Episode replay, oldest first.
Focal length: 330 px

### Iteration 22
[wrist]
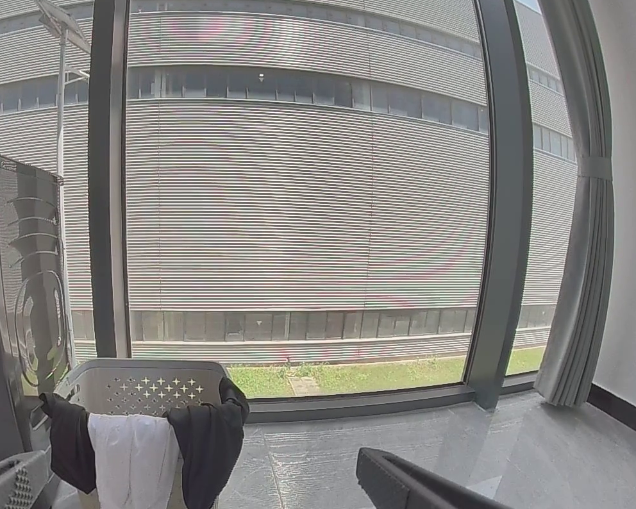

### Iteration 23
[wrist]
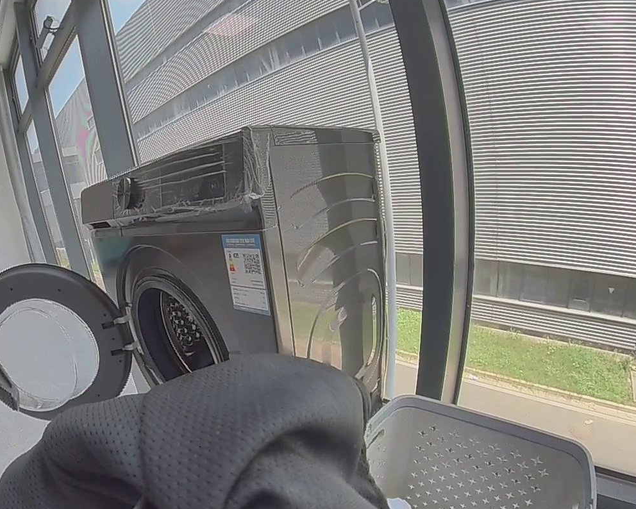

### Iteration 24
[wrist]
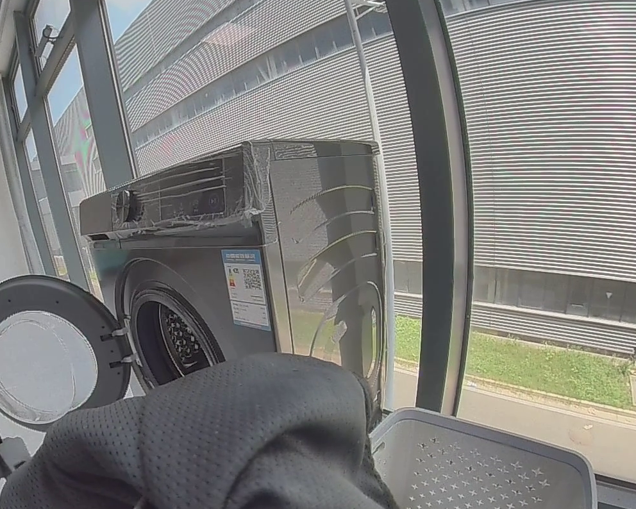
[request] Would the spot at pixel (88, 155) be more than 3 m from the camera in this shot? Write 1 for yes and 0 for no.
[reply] 0
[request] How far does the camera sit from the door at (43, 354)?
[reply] ~0.60 m
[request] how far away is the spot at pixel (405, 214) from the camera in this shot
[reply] ~0.86 m
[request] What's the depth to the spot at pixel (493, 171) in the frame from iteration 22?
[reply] ~1.44 m
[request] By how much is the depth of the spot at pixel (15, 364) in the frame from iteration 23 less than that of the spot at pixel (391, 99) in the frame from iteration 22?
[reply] 0.69 m
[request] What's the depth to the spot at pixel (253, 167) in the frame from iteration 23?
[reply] ~0.41 m
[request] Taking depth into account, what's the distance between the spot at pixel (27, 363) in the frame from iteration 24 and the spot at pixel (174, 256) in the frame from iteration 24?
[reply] ~0.53 m
